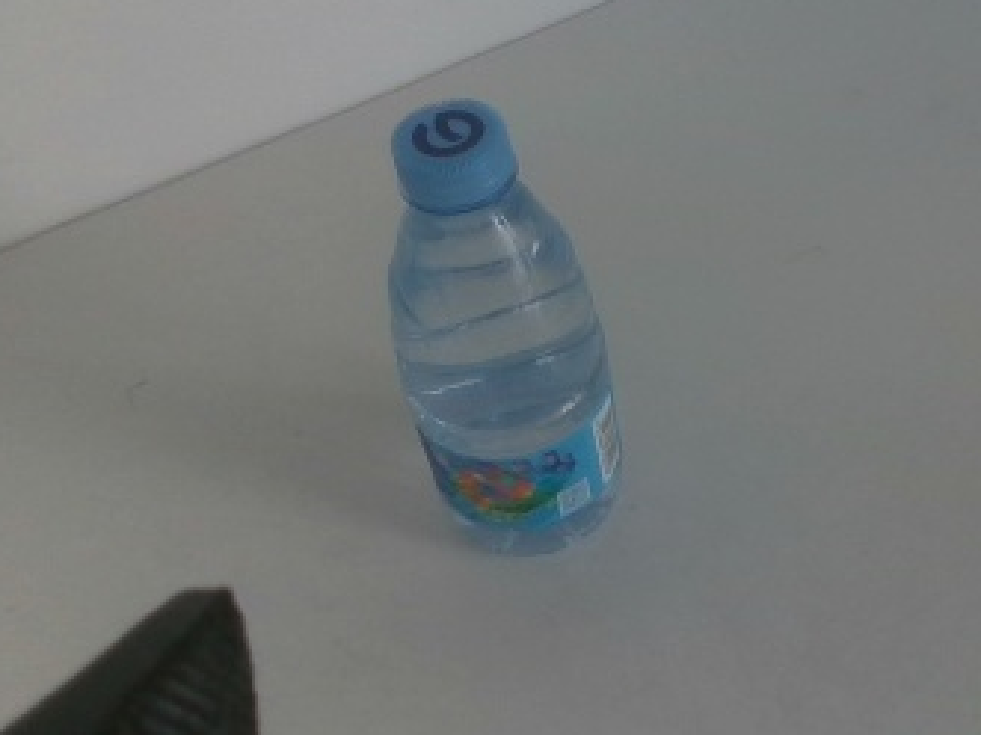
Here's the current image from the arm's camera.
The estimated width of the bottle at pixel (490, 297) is 6 centimetres.
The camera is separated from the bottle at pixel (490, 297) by 37 centimetres.
